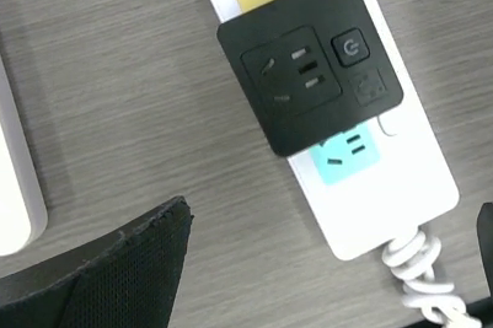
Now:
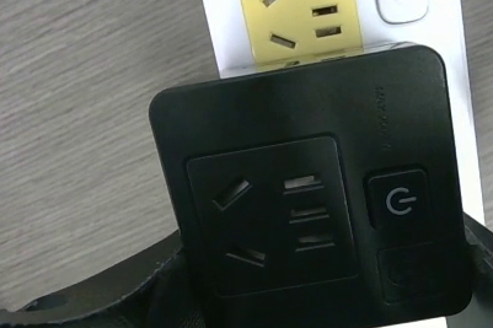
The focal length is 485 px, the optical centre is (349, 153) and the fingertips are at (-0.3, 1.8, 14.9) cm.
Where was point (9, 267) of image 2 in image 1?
[70, 117]
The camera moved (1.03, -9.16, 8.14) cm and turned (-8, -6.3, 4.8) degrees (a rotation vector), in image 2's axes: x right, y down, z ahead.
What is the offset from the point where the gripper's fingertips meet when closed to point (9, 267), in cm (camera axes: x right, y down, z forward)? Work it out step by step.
Match in image 1: (70, 117)
Lens distortion: small
Corrected for the turn = (70, 117) rotated by (8, 6.3, -4.8) degrees = (128, 72)
Parallax in y = 72 − 267 = -195 px
Pixels from centre = 72 − 153 = -81 px
Depth = (focal length × move down − pixels from centre × move ahead) ÷ parallax = (485 × (-9.16) − (-81) × 8.14) ÷ (-195) = (-4442.6 − (-659.34)) ÷ (-195) = -3783.26 ÷ (-195) = 19.4 cm
Right of the camera ≈ -13.8 cm
Down from the camera ≈ 4.6 cm
Offset = (right, down, depth) − fingertips = (-13.8, 4.6, 19.4) − (-0.3, 1.8, 14.9) = (-13.5, 2.8, 4.5) cm
Is that point where the fingertips would close? no
